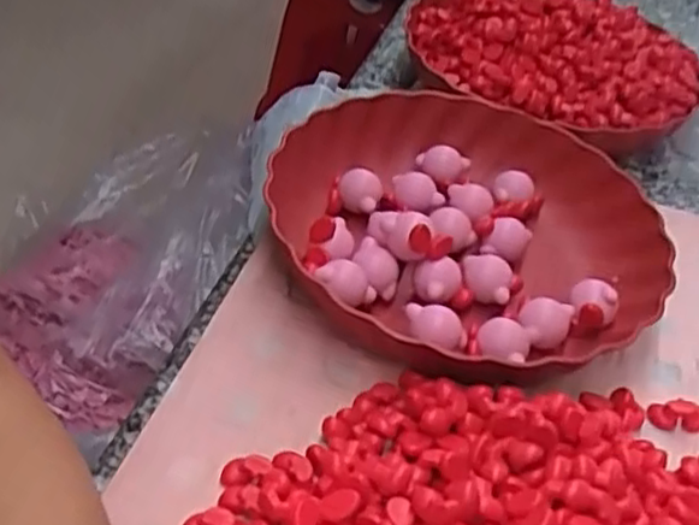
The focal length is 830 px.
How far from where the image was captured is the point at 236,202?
1297mm

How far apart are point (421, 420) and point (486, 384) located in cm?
3.7

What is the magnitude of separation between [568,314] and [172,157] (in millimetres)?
1035

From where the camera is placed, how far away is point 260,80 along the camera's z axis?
1718mm

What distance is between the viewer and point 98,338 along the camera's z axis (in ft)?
3.705

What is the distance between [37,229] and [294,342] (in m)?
1.126

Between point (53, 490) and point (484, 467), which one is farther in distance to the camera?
point (484, 467)

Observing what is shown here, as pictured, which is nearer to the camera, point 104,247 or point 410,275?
point 410,275

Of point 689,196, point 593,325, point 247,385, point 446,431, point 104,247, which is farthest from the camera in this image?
point 104,247

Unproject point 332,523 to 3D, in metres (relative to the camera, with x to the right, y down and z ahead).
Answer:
(-0.007, 0.112, 0.358)

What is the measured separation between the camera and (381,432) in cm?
41.7

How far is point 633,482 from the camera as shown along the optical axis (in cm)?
38.6

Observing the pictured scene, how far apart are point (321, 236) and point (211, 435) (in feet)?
0.461

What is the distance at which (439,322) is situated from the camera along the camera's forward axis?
1.555ft

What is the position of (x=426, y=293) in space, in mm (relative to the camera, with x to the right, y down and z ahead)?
(46, 18, 496)

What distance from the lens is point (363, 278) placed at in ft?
1.564

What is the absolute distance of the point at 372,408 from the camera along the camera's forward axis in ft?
1.411

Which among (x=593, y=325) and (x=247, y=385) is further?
(x=593, y=325)

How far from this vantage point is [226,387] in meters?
0.452

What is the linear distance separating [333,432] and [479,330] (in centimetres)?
11.3

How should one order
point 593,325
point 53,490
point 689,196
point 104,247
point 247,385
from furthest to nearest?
1. point 104,247
2. point 689,196
3. point 593,325
4. point 247,385
5. point 53,490

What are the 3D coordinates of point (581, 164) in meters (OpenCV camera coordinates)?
(0.162, -0.068, 0.586)

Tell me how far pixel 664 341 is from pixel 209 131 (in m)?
0.999
